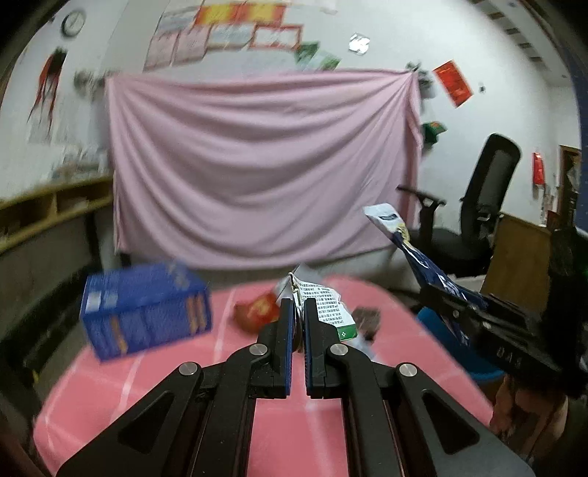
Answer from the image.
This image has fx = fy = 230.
(1) Need the closer of pixel (376, 93) and pixel (440, 243) to the camera.
Solution: Pixel (440, 243)
(2) Nearer to camera: pixel (310, 322), or pixel (479, 225)?
Solution: Pixel (310, 322)
(3) From this vantage point, how far off is pixel (441, 384)?
Solution: 201 mm
(4) which is nearer, pixel (452, 174) or pixel (402, 116)
Solution: Pixel (402, 116)
(5) Let me check the distance from pixel (376, 93) to pixel (452, 174).
Solution: 755 mm
(6) Can you estimate how far pixel (479, 225) is from pixel (440, 243)?
Solution: 185 mm
